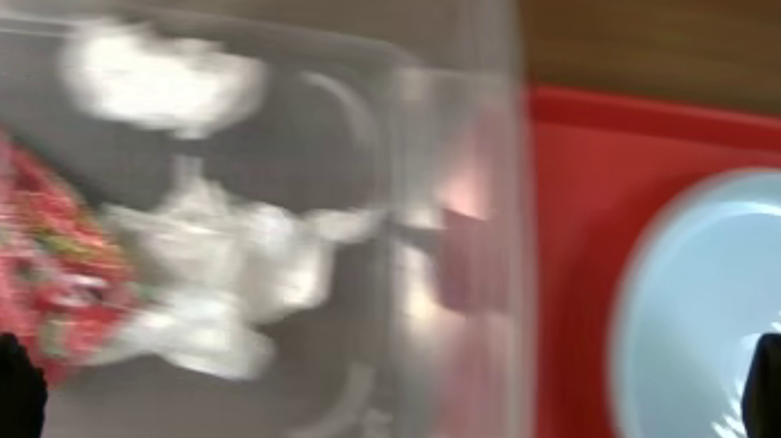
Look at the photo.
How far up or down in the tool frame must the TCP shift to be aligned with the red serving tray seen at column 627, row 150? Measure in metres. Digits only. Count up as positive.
-0.097

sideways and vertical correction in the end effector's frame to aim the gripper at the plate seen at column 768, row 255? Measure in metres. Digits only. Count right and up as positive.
[0.179, -0.144]

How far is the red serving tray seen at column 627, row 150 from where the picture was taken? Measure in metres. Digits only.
0.346

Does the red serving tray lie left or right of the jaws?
right

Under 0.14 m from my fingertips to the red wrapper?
no

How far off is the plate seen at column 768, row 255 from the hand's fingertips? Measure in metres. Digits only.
0.314

